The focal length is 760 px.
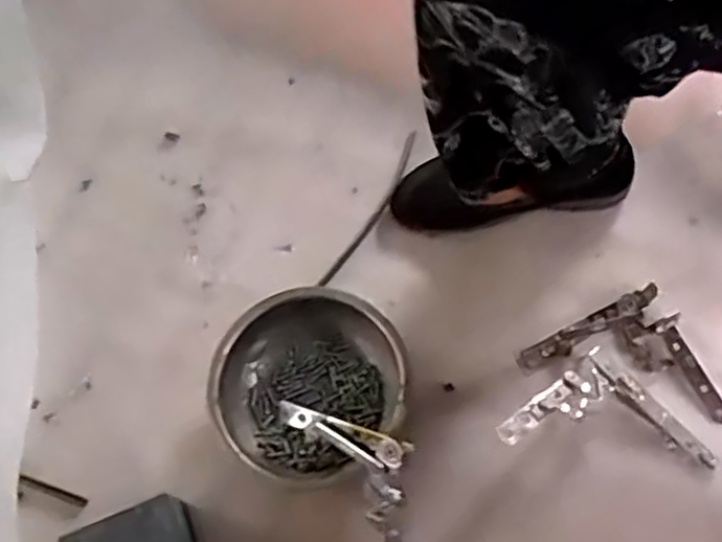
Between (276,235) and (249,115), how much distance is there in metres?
0.185

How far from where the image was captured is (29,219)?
85.0 centimetres

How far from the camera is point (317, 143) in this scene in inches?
35.93

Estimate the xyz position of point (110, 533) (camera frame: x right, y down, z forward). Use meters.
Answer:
(-0.215, 0.224, 0.650)

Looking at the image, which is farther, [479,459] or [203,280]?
[203,280]

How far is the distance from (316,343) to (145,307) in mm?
196

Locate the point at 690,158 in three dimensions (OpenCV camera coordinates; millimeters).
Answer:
(365, -125, 842)

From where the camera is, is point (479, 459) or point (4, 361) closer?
point (479, 459)

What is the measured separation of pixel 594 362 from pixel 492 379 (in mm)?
98

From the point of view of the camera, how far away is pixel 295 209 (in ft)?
2.824

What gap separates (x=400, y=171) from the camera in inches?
34.32

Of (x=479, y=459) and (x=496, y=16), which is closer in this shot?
(x=496, y=16)

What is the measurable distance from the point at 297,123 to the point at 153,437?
0.410 m

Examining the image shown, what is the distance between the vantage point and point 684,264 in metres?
0.781

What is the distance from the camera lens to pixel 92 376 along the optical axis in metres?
0.773

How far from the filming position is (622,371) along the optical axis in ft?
2.366

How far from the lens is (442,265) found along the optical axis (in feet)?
2.650

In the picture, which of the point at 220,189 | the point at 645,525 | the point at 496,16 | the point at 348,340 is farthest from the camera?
the point at 220,189

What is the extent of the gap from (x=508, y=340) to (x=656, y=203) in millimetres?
239

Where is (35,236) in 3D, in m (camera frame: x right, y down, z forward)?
(-0.366, -0.038, 0.852)

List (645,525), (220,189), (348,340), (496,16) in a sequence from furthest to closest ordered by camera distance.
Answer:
(220,189) > (348,340) > (645,525) > (496,16)

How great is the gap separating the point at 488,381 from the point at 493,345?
40 mm

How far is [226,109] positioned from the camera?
3.080ft
